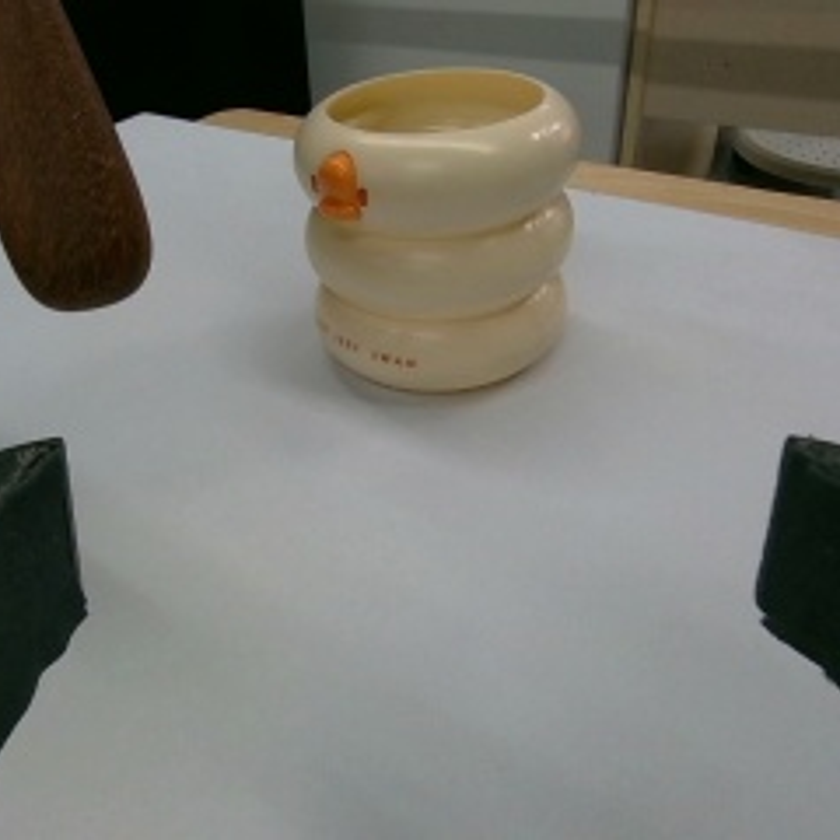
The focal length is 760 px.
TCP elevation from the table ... 10.3 cm.
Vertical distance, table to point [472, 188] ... 8.5 cm.
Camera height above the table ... 18.0 cm.
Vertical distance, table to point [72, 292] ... 10.7 cm.
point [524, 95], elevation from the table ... 9.7 cm.
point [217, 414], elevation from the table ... 0.0 cm.
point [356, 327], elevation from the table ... 2.9 cm.
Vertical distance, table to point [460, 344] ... 2.6 cm.
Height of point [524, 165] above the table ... 8.8 cm.
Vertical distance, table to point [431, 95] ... 9.3 cm.
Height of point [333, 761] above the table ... 0.0 cm.
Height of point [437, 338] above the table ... 2.9 cm.
